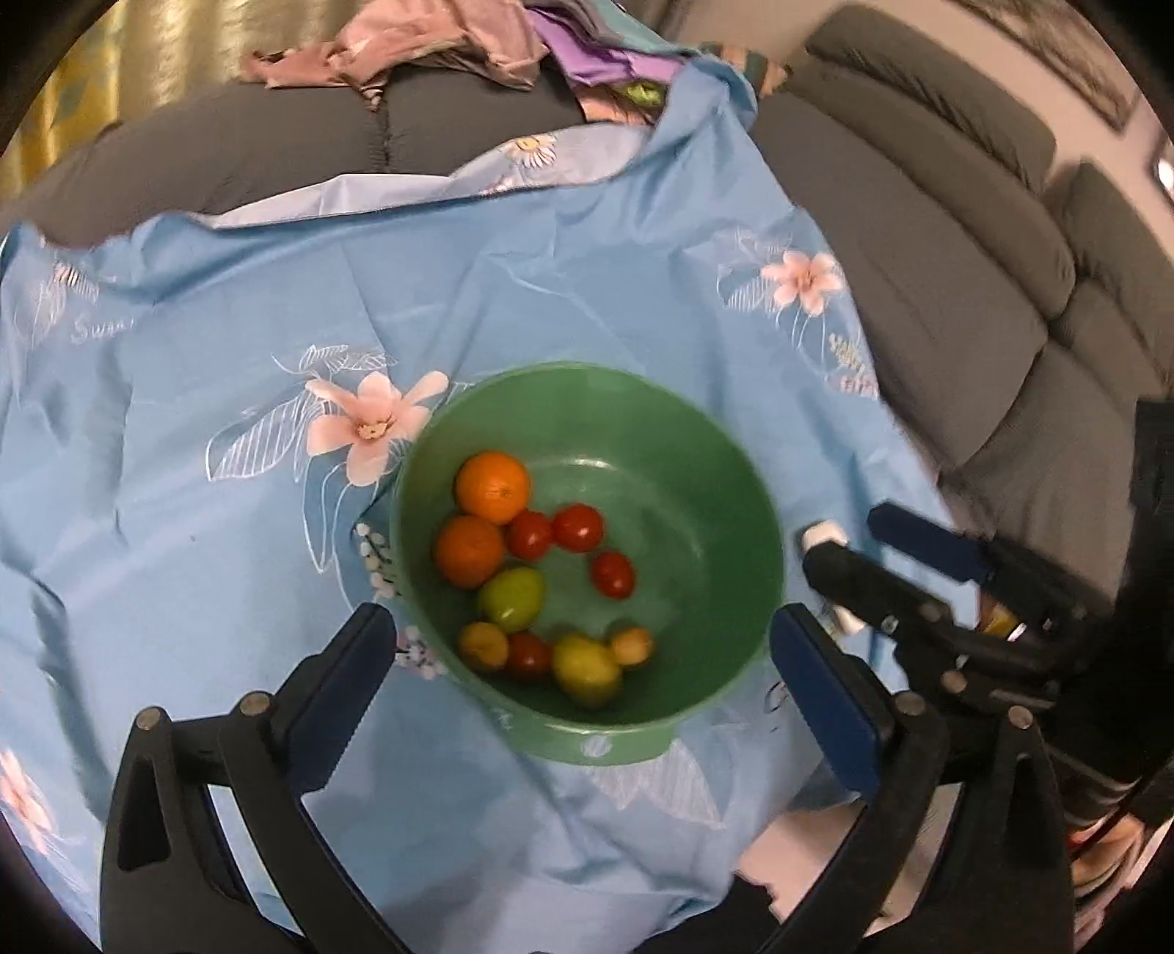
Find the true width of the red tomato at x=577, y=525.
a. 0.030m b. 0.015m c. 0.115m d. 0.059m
a.
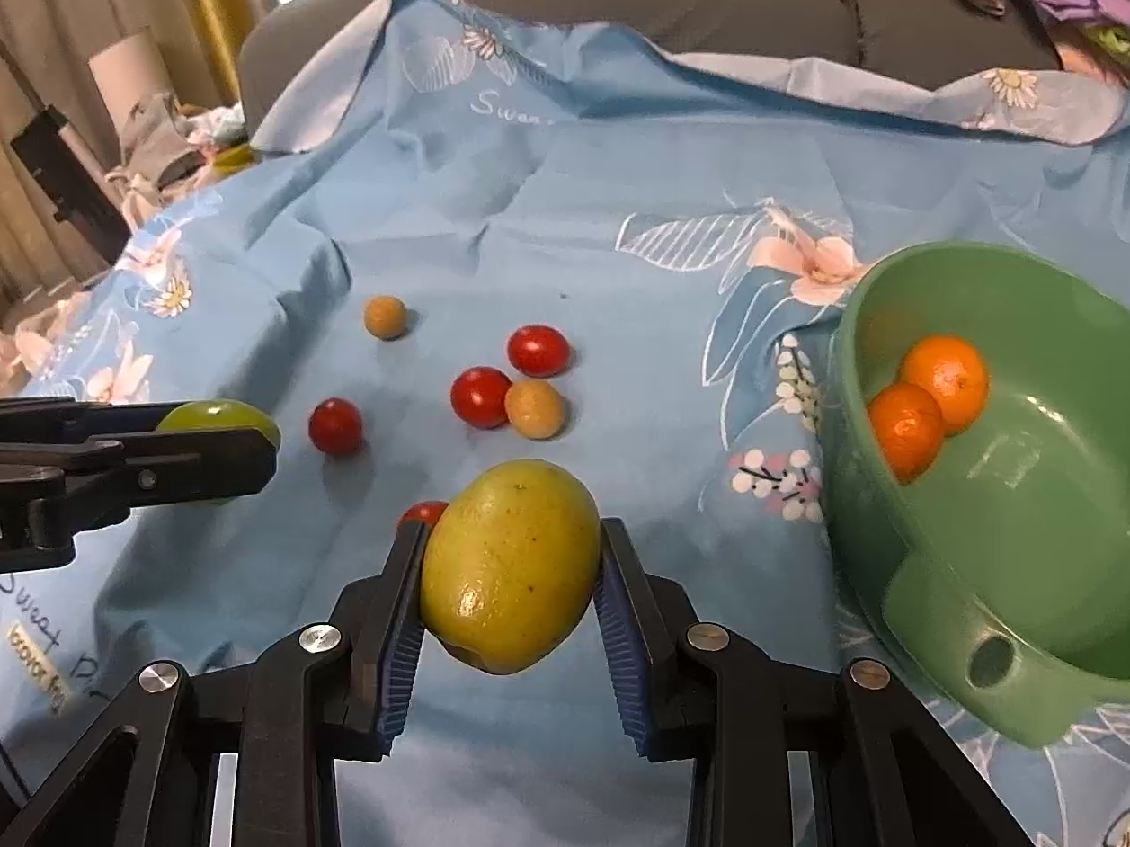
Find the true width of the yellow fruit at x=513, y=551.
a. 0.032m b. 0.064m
a.
